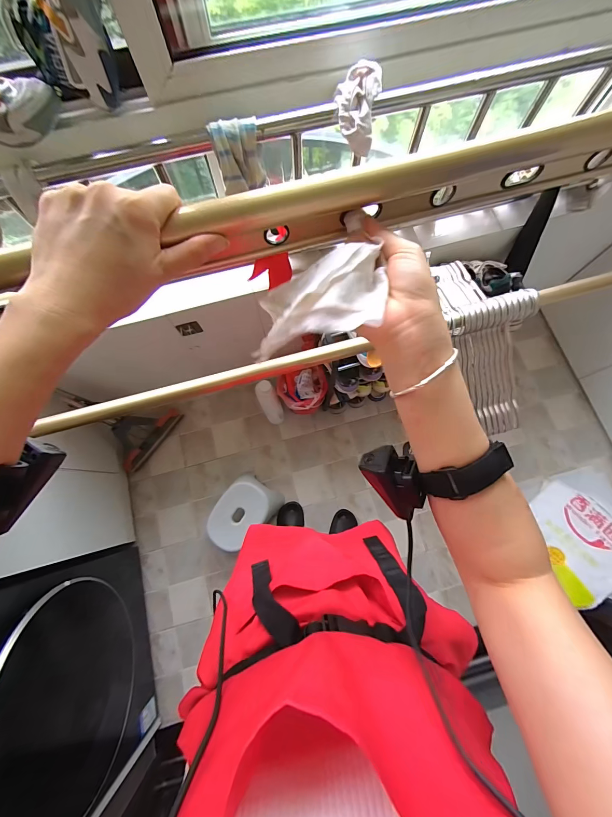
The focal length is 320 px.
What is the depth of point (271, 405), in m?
1.285
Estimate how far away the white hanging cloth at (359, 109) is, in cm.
55.3
